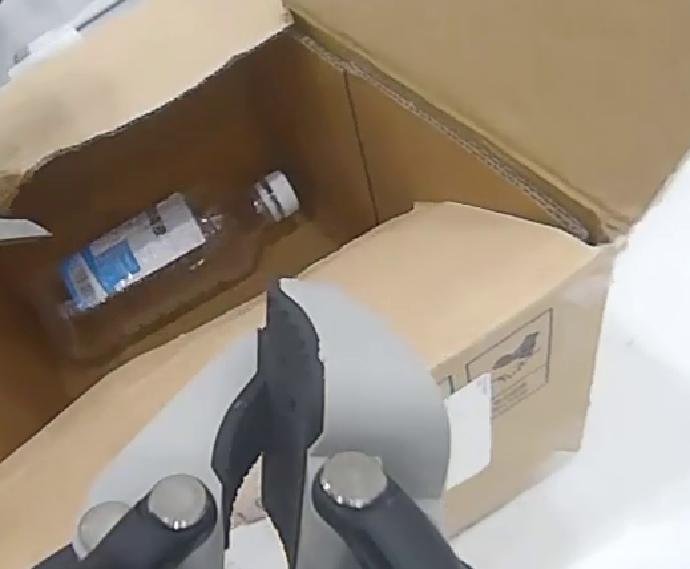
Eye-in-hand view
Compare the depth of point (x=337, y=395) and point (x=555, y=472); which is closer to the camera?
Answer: Point (x=337, y=395)
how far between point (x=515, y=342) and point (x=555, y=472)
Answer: About 13.4 cm
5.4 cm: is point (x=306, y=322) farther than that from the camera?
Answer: Yes
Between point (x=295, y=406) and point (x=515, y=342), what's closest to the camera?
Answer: Point (x=295, y=406)
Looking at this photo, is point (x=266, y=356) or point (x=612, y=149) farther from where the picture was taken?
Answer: Point (x=612, y=149)
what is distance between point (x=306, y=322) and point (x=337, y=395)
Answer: About 1.7 cm
